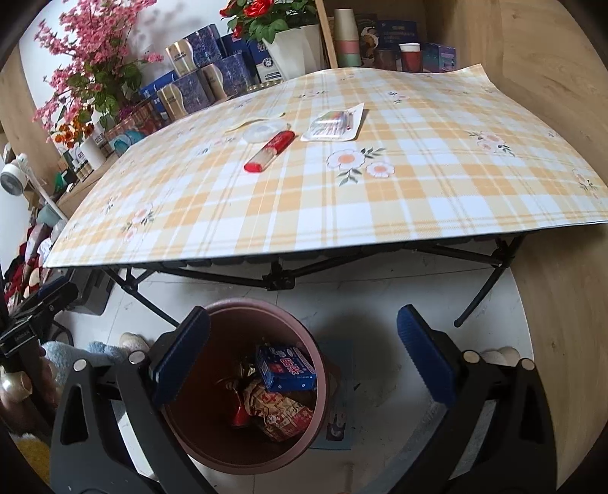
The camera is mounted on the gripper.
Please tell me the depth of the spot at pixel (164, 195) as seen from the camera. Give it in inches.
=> ~10.7in
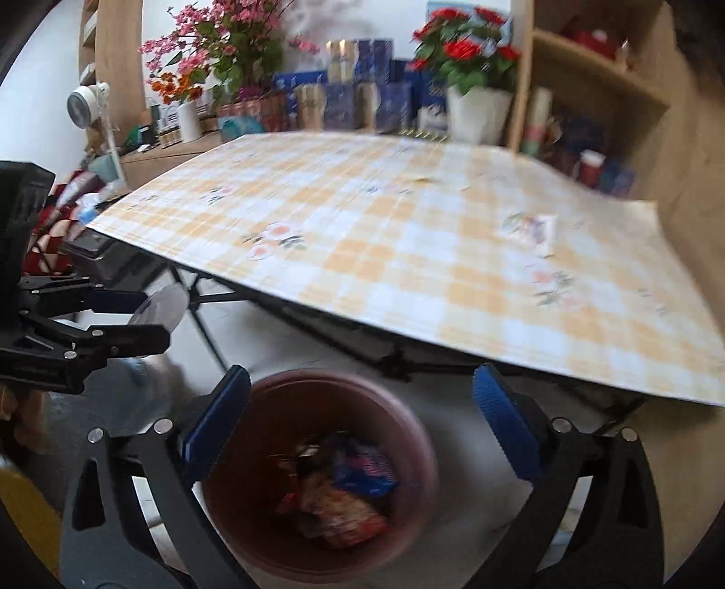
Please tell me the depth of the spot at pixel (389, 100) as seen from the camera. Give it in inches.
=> ~29.1in
